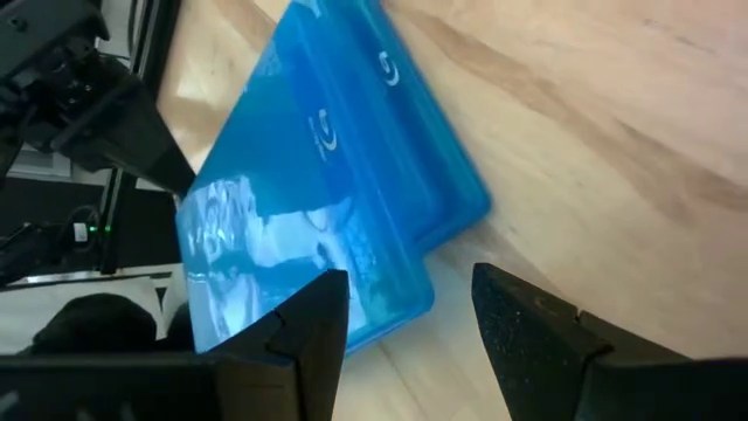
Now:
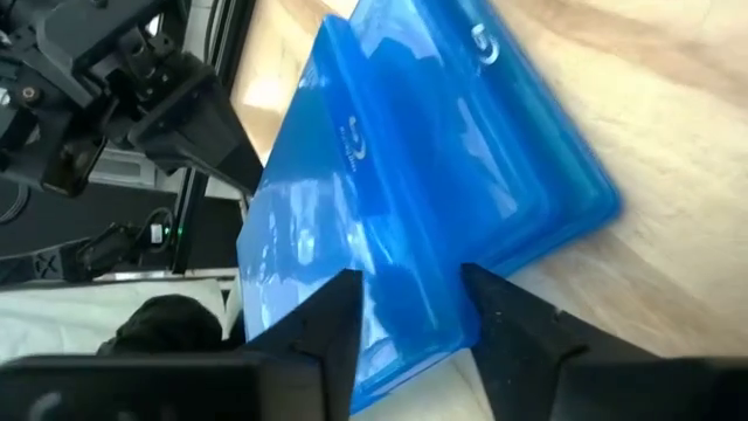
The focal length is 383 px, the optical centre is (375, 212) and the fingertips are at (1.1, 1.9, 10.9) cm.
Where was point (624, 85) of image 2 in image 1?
[501, 110]
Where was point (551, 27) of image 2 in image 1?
[450, 56]
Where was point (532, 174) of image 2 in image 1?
[432, 180]
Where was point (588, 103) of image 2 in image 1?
[475, 122]
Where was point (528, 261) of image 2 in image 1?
[431, 250]
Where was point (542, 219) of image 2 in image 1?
[441, 217]
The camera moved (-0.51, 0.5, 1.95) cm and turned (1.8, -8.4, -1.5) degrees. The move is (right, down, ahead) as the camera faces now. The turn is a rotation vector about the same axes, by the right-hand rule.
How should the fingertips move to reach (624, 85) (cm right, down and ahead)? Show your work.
Match in image 1: (501, 110)
Lens distortion: small
With the camera's turn undone = (501, 110) rotated by (-1.8, 8.4, 1.5) degrees = (568, 121)
Disparity in x = 568 - 624 = -56 px
Pixels from centre = 568 - 375 = 193 px
Depth = (focal length × move right - pixels from centre × move ahead) / disparity = (383 × (-0.51) - 193 × 1.95) / (-56) = (-195.33 - 376.35) / (-56) = -571.68 / (-56) = 10.2 cm
Right of the camera = (x - centre x) × depth / focal length = (624 - 375) × 10.2 / 383 = 6.6 cm
Down from the camera = (y - centre y) × depth / focal length = (85 - 212) × 10.2 / 383 = -3.4 cm
Offset = (right, down, depth) - fingertips = (6.6, -3.4, 10.2) - (1.1, 1.9, 10.9) = (5.5, -5.3, -0.7) cm
Between the fingers? no
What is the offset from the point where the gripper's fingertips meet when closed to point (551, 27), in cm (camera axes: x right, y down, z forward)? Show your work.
Match in image 1: (450, 56)
Lens distortion: small
With the camera's turn undone = (450, 56) rotated by (-1.8, 8.4, 1.5) degrees = (513, 67)
Disparity in y = 67 - 27 = 40 px
Pixels from centre = 67 - 212 = -145 px
Depth = (focal length × move down - pixels from centre × move ahead) / disparity = (383 × 0.5 - (-145) × 1.95) / 40 = (191.5 - (-282.75)) / 40 = 474.25 / 40 = 11.9 cm
Right of the camera = (x - centre x) × depth / focal length = (551 - 375) × 11.9 / 383 = 5.5 cm
Down from the camera = (y - centre y) × depth / focal length = (27 - 212) × 11.9 / 383 = -5.7 cm
Offset = (right, down, depth) - fingertips = (5.5, -5.7, 11.9) - (1.1, 1.9, 10.9) = (4.4, -7.6, 1.0) cm
Between the fingers? no
